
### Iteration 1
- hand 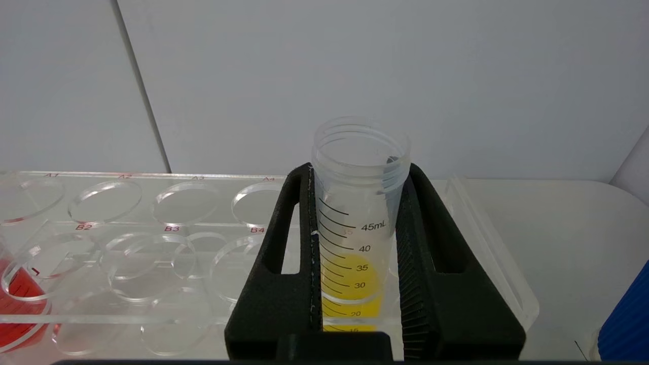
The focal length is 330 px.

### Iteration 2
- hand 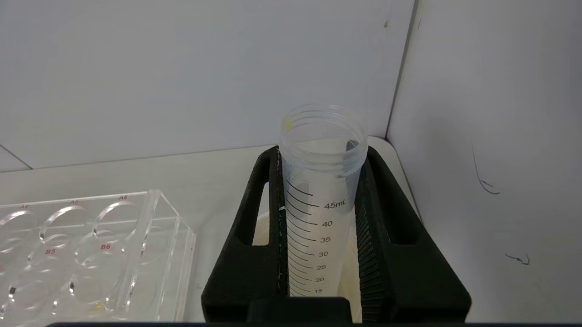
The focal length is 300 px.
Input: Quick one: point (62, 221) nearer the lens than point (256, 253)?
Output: nope
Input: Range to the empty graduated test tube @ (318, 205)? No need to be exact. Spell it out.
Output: one hundred fourteen millimetres
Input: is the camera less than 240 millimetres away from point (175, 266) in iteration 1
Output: yep
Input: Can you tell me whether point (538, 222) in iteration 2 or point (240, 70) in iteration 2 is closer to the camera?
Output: point (538, 222) in iteration 2
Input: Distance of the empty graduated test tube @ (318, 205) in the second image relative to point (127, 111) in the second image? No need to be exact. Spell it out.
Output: two hundred forty millimetres
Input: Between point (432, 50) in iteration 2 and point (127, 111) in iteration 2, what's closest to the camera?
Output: point (432, 50) in iteration 2
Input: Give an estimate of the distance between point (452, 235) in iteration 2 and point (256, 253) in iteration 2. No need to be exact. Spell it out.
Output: one hundred sixty-nine millimetres
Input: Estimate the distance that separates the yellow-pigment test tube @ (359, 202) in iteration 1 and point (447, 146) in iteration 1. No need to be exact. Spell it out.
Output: one hundred seventy-nine millimetres
